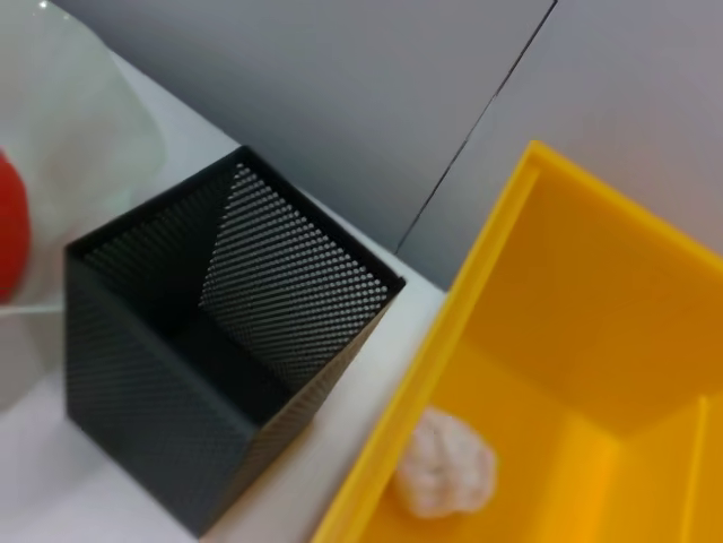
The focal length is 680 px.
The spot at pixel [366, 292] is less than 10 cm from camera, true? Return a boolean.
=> False
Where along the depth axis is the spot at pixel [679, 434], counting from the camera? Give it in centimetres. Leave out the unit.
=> 31
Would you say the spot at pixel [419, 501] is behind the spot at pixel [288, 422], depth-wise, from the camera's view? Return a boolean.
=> True
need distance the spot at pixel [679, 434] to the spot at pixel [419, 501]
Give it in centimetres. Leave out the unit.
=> 12
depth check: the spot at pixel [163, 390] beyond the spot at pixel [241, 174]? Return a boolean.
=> False
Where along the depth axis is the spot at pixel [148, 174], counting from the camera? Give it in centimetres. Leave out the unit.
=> 30
